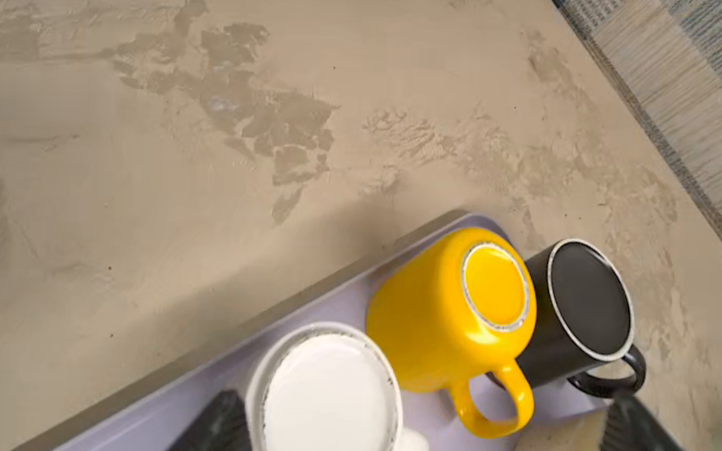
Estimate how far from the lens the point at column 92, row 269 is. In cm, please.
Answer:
33.2
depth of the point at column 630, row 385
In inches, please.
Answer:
15.3
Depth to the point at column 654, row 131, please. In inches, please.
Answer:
28.0
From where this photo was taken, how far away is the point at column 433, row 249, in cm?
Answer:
33.7
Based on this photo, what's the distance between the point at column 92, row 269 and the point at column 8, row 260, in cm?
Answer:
3.9
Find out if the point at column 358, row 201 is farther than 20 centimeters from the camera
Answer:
yes
